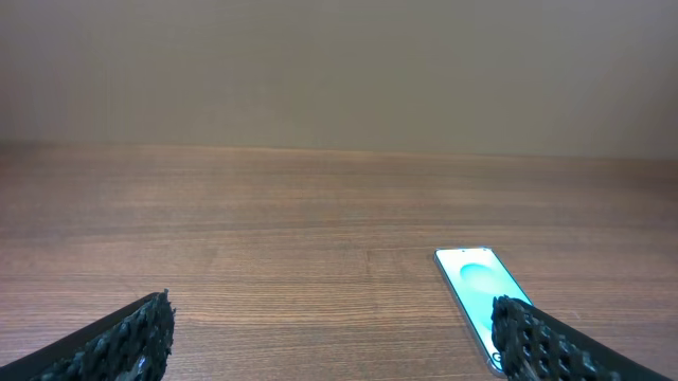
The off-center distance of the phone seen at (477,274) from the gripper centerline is 0.142 m to the right.
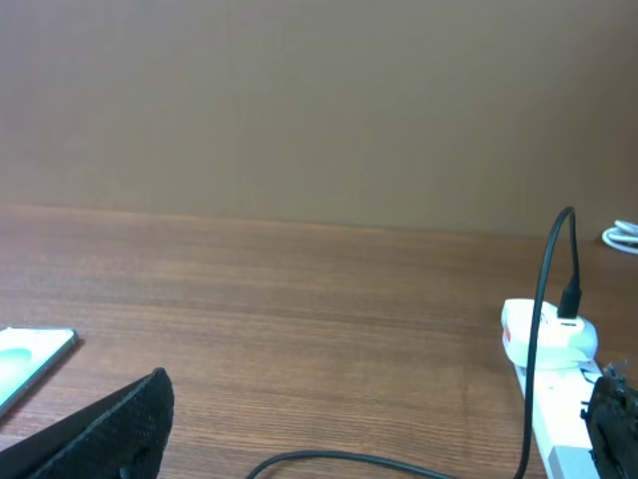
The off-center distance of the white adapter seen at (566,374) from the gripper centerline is 0.143 m to the right.
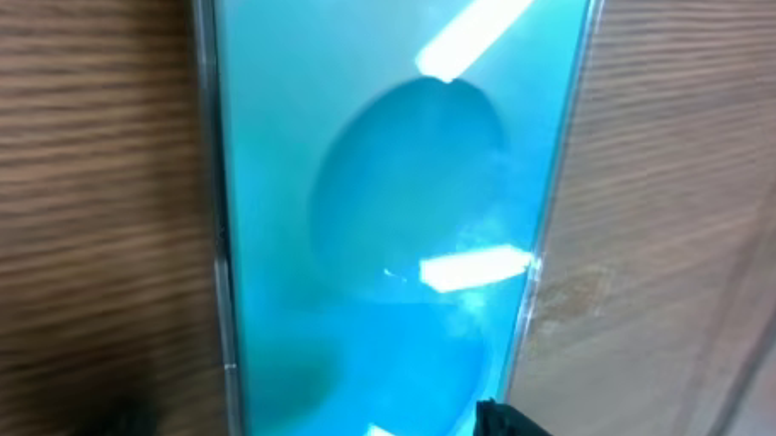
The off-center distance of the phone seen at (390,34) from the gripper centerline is 0.011 m to the right.
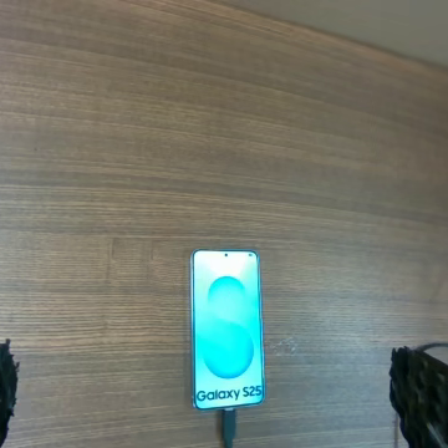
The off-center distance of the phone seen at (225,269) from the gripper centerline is 0.014 m to the right.
